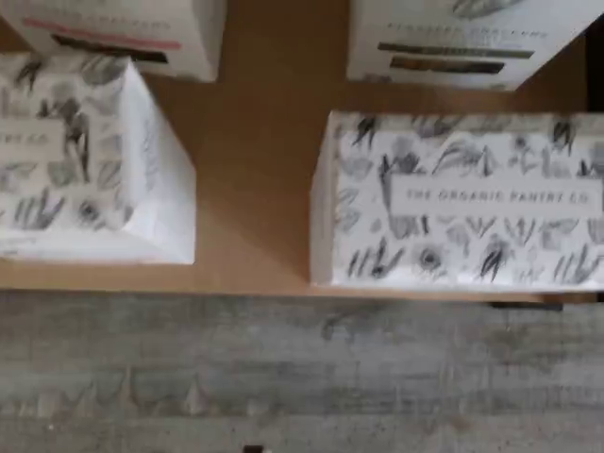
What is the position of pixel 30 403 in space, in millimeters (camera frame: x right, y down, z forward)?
(-211, 126, 433)

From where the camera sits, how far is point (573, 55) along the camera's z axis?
16.29 inches

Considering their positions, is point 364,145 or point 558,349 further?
point 558,349

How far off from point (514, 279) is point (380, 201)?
0.06m

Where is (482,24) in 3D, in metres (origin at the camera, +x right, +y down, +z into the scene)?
(0.094, -0.116, 0.313)

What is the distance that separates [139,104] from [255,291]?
0.628 feet

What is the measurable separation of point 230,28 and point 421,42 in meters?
0.14

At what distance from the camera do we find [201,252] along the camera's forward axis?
1.268ft

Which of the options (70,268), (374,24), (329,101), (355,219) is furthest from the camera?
(329,101)

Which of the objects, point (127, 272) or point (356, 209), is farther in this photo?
point (127, 272)

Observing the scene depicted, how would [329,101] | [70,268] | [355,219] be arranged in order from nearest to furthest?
1. [355,219]
2. [70,268]
3. [329,101]

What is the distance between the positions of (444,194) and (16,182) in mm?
152

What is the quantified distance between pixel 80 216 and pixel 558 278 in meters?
0.17

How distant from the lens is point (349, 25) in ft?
1.30

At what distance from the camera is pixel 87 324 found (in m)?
0.44

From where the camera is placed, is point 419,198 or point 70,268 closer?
point 419,198

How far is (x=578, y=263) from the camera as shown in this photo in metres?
0.21

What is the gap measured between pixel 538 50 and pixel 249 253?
0.723 ft

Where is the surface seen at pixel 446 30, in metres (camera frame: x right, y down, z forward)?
(0.077, -0.116, 0.323)

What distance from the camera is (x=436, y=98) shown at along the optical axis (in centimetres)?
40.4

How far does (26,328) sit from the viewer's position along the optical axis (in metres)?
0.44

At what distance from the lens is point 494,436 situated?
0.45 metres

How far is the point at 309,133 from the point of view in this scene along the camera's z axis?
1.309 ft
